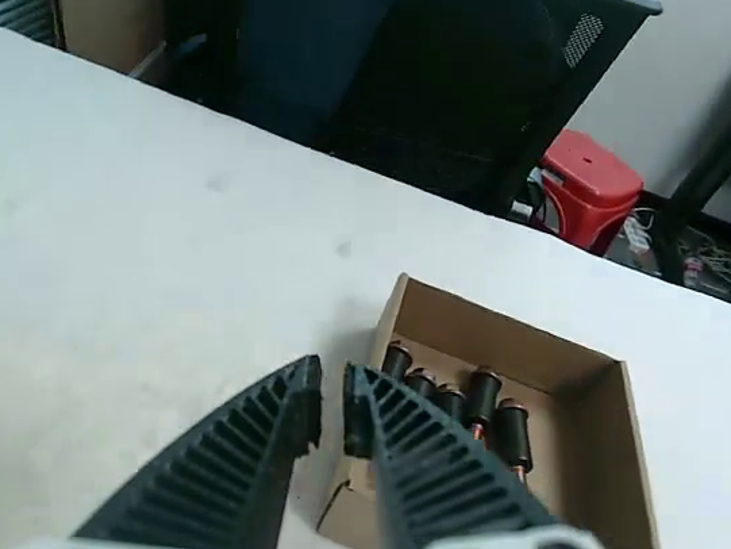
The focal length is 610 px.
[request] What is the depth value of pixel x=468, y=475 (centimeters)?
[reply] 9.5 centimeters.
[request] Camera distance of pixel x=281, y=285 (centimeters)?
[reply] 40.4 centimeters.
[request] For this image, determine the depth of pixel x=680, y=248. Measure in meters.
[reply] 2.253 meters.
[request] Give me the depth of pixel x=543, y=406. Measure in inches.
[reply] 15.4 inches.
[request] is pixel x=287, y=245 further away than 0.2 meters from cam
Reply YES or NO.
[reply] YES.
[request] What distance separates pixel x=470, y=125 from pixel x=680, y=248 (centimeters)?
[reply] 183.8 centimeters.
